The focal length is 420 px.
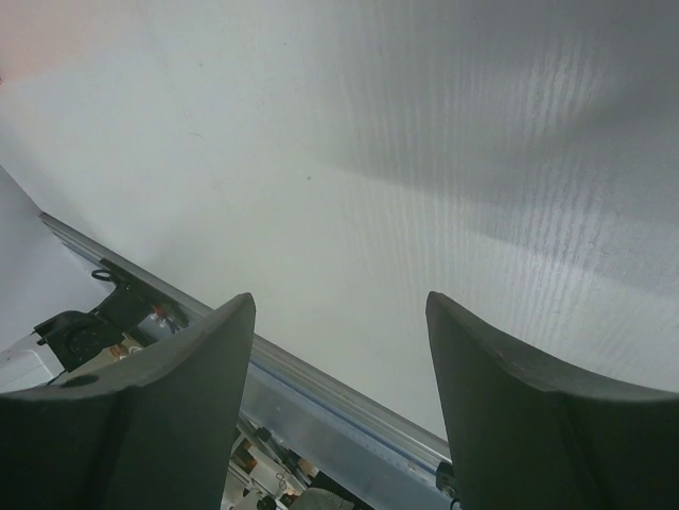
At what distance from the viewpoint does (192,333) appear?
4.15 inches

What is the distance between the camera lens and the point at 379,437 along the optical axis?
1.510 ft

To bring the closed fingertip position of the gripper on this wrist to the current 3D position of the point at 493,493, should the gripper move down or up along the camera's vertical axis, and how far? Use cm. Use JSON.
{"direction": "down", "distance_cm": 3.2}

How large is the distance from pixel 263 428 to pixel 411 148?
38.49 inches

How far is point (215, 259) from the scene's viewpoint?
37.7 centimetres

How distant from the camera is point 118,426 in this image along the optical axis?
6.2 centimetres

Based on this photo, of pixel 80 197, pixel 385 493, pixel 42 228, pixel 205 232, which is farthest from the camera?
pixel 42 228

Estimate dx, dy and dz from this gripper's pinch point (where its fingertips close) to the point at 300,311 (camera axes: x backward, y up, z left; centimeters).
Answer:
(-19.5, -2.5, 3.2)

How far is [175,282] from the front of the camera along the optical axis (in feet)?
1.705

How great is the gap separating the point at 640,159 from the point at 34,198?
85.2 centimetres

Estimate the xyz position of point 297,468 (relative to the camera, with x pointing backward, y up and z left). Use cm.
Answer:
(-111.1, -56.0, 11.7)

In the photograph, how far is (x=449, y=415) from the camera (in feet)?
0.398

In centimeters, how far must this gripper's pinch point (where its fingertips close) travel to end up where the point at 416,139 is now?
7.1

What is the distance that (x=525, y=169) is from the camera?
140 mm

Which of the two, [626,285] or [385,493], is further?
[385,493]

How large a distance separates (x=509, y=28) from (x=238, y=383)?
0.131 meters

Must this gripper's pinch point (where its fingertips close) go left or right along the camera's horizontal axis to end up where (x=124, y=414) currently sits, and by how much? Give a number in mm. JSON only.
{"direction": "left", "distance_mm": 32}

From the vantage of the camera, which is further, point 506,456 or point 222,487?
point 222,487

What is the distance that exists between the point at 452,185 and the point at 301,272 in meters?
0.154

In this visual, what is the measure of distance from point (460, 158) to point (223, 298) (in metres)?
0.348

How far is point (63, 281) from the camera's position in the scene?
33.97 inches

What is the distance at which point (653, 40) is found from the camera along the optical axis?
3.88 inches

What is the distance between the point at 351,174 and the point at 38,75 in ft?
0.979

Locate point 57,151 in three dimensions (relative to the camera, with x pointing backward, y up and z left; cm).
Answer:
(-43.5, 11.5, 30.1)

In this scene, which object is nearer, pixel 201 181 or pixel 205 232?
pixel 201 181

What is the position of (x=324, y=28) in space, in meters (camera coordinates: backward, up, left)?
(-0.148, 0.083, 0.006)

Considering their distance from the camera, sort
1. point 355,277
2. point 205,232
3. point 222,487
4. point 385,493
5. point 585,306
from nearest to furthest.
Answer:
point 222,487 → point 585,306 → point 355,277 → point 205,232 → point 385,493
